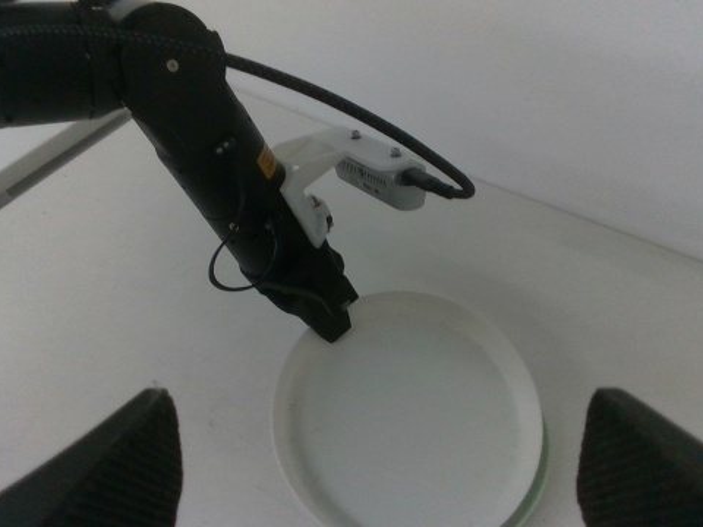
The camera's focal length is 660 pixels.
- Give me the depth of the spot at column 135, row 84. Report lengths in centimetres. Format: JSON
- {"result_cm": 31.5}
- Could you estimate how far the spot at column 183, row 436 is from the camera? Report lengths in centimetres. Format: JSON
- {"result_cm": 51.2}
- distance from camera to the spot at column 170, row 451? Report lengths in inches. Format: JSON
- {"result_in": 4.4}
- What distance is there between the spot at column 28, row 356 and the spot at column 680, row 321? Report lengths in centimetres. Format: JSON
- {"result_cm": 55.1}
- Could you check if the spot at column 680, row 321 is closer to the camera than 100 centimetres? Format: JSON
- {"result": true}
